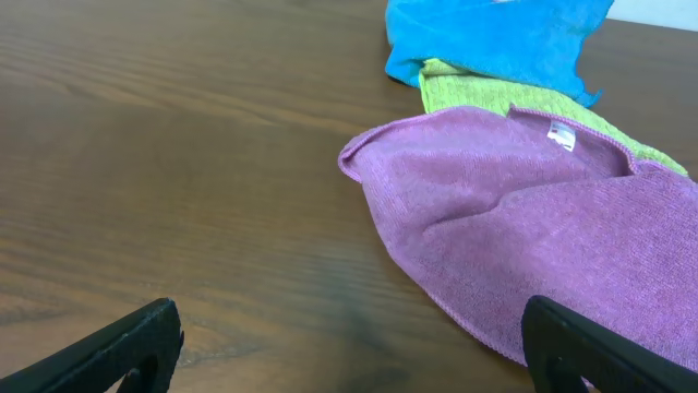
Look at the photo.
**Question:** what sideways move puts the gripper in line with the purple cloth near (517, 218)? (in mm) No need to be exact.
**Answer:** Maybe 112 mm to the right.

**Question:** Give the along-axis distance from the fingertip plane to the purple cloth. (in mm) No need to be exact.
**Answer:** Estimated 133 mm.

